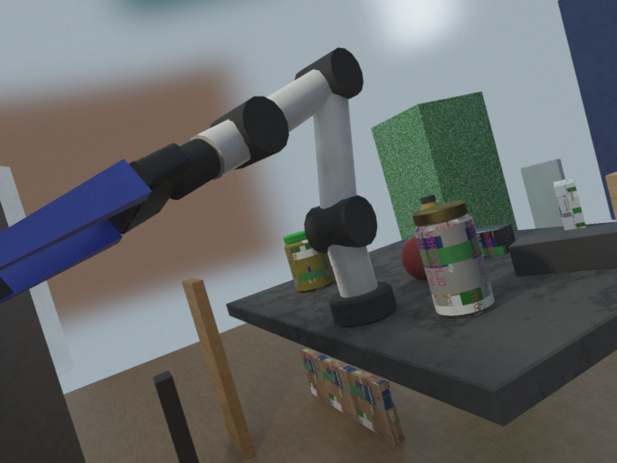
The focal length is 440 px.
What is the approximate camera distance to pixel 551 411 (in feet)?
5.976

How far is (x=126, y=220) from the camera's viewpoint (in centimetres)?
39.5

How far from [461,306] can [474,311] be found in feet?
0.046

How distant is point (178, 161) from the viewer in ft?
1.231

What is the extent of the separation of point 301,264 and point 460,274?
41.9cm

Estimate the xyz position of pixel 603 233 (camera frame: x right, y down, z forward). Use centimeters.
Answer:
(33.0, 0.2, 49.2)

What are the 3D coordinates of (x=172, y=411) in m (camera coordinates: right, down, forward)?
(-0.531, 0.702, 1.715)

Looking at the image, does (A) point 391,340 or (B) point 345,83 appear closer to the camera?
(A) point 391,340

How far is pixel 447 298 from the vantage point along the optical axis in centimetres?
46.9

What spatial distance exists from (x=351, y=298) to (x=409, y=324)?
83 mm

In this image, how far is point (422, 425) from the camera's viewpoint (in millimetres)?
1989

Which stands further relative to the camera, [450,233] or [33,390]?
[33,390]

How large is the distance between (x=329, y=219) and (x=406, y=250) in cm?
17.9

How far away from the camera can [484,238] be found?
0.718m

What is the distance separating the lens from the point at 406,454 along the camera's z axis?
1.810 meters

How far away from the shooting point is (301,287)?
0.852 m

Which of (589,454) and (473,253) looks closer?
(473,253)
